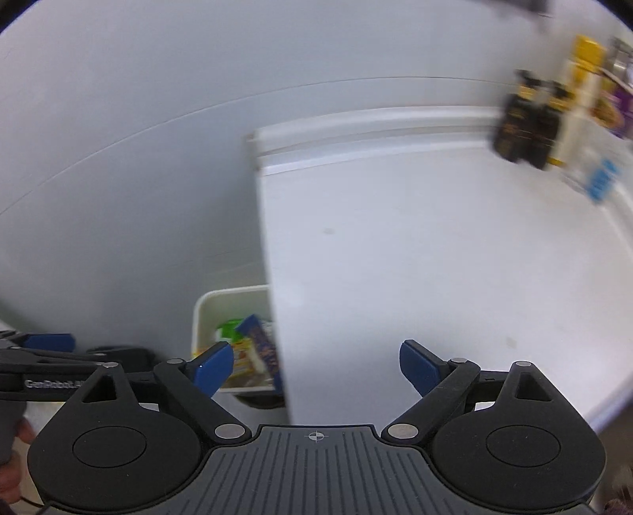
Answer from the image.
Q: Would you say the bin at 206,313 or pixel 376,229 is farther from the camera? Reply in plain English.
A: It would be the bin at 206,313.
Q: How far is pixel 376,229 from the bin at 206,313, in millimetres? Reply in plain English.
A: I get 441 mm.
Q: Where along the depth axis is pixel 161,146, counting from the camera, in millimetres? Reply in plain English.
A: Estimated at 343 mm.
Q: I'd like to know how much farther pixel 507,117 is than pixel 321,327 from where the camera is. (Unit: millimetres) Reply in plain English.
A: That's about 69 mm.
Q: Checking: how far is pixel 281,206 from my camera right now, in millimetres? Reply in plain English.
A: Close to 360 mm.
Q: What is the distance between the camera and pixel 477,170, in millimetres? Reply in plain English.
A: Somewhere near 380 mm.
